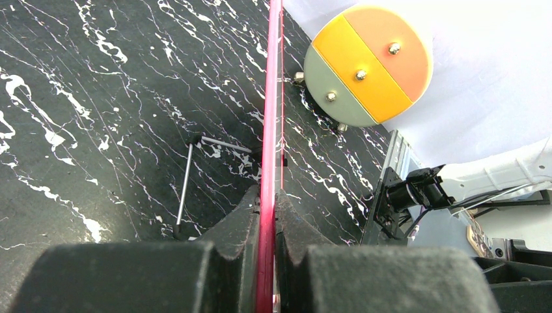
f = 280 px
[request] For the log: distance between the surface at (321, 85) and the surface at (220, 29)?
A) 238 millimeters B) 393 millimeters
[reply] A
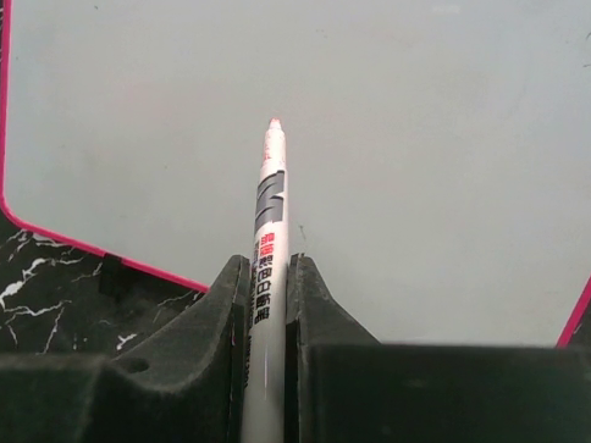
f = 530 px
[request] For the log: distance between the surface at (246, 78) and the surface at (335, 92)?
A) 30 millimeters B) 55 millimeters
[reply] B
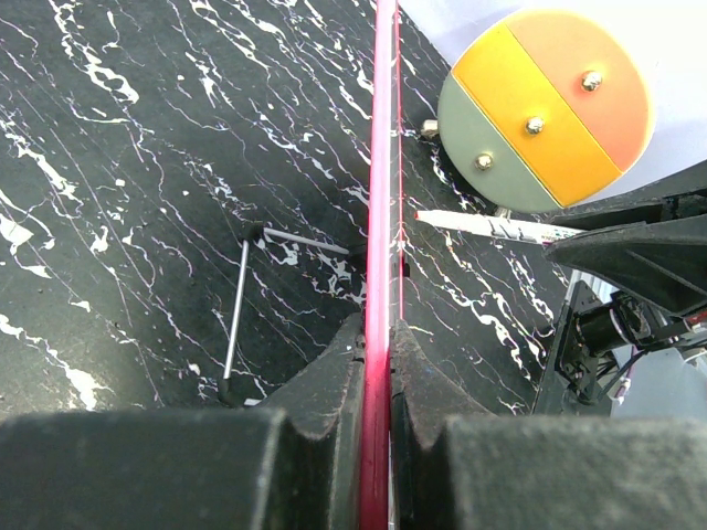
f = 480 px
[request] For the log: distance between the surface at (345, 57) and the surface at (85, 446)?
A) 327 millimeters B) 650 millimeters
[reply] B
